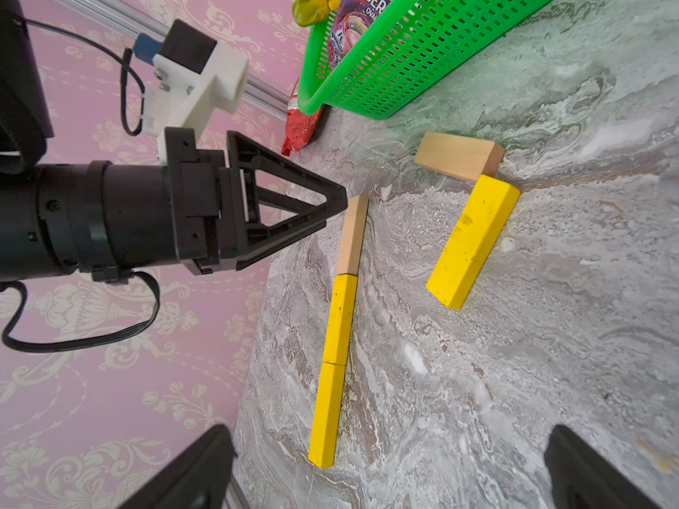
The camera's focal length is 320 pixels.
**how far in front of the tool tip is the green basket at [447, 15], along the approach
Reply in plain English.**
For the fingertips to be even with the green basket at [447, 15], the arm must advance 23.9 cm.

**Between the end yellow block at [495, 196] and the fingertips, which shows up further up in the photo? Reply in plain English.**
The end yellow block at [495, 196] is further up in the photo.

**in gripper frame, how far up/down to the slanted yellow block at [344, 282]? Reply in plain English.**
In the tool frame, the vertical correction needed to align with the slanted yellow block at [344, 282] is 9.5 cm down.

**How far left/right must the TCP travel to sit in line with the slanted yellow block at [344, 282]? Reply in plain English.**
To be in line with the slanted yellow block at [344, 282], the fingertips should slide 4.7 cm to the left.

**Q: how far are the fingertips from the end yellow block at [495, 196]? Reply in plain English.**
Straight-line range from the fingertips to the end yellow block at [495, 196]: 17.4 cm.

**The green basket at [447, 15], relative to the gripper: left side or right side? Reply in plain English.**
Compared with the jaws, the green basket at [447, 15] is off to the right.

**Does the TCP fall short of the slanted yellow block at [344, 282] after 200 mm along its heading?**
Yes.

